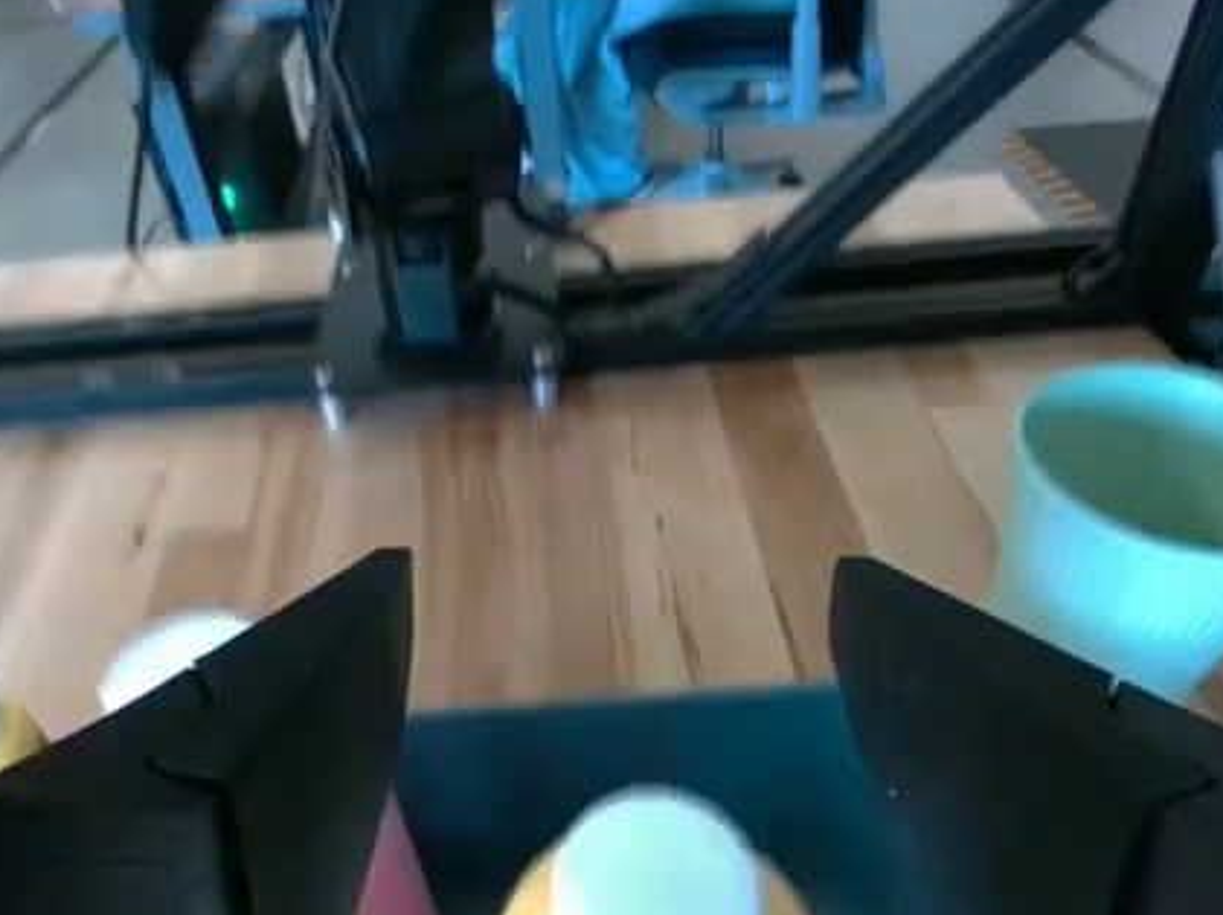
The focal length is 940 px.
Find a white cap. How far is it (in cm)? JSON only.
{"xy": [657, 864], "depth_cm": 12.2}
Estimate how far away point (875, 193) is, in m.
0.426
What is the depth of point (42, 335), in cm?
52.1
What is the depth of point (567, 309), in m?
0.492
